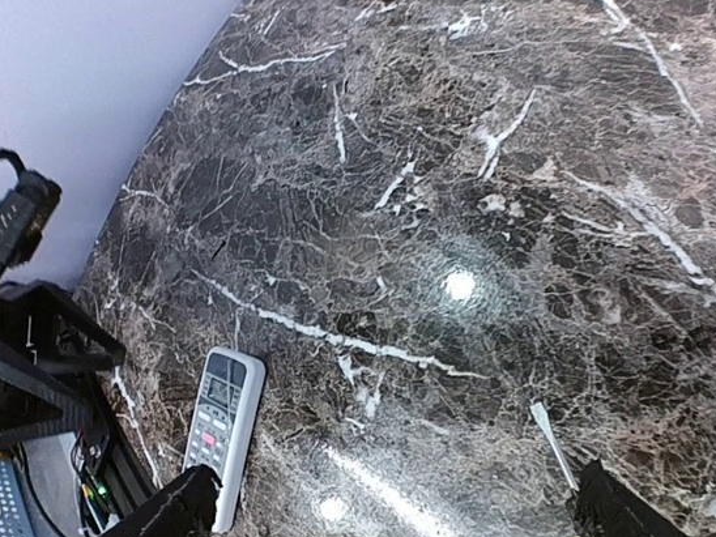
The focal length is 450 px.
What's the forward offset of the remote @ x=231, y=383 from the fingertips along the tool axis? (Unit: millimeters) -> 164mm.
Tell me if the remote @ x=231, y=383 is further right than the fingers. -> No.
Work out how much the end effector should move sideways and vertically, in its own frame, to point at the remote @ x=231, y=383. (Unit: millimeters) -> Left 113mm, down 105mm.
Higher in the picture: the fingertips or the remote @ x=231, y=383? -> The remote @ x=231, y=383.
